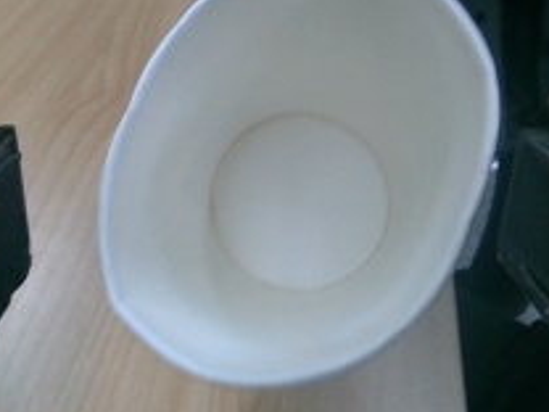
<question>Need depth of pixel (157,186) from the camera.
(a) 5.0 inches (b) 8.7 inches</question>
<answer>(a)</answer>
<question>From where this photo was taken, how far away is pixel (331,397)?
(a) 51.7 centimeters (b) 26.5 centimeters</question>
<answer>(b)</answer>
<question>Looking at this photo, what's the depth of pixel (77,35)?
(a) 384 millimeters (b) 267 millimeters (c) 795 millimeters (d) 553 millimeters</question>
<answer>(a)</answer>
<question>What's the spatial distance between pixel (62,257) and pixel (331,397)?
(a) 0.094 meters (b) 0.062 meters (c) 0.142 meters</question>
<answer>(c)</answer>
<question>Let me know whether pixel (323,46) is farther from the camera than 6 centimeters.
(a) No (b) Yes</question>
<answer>(b)</answer>
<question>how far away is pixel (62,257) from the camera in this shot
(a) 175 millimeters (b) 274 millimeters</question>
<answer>(b)</answer>
